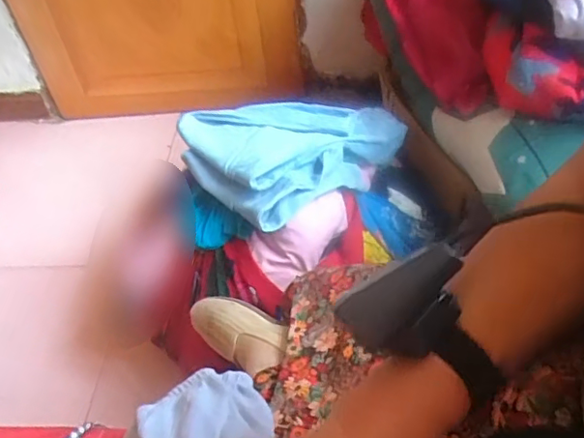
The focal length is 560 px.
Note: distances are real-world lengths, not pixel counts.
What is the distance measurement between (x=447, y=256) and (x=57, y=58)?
1.628 meters

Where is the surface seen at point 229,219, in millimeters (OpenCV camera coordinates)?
(-91, 1, 831)

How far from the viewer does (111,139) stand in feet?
5.302

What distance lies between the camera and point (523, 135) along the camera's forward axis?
792mm

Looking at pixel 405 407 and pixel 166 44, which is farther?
pixel 166 44

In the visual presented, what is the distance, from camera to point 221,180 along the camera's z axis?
0.814 metres

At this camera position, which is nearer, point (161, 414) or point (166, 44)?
point (161, 414)

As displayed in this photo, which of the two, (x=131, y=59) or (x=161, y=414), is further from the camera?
(x=131, y=59)

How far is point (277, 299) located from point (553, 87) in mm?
470

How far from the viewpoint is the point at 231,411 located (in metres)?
0.488

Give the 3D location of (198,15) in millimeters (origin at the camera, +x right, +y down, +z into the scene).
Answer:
(-256, -558, 1547)

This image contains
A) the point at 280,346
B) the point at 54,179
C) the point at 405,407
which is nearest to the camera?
the point at 405,407

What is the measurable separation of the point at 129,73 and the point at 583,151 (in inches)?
61.25

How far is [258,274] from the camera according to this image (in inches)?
32.33

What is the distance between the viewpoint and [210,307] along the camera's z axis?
28.11 inches

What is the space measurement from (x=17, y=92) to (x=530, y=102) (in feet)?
5.003

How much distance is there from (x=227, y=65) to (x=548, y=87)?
1086 mm

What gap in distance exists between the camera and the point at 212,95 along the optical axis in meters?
1.722

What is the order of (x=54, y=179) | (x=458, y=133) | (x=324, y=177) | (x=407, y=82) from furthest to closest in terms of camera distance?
1. (x=54, y=179)
2. (x=407, y=82)
3. (x=458, y=133)
4. (x=324, y=177)

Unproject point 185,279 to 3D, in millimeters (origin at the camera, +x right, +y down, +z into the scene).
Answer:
(-172, 98, 913)

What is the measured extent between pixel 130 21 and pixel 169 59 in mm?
145

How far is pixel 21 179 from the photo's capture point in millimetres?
1553

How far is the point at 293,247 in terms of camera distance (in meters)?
0.804
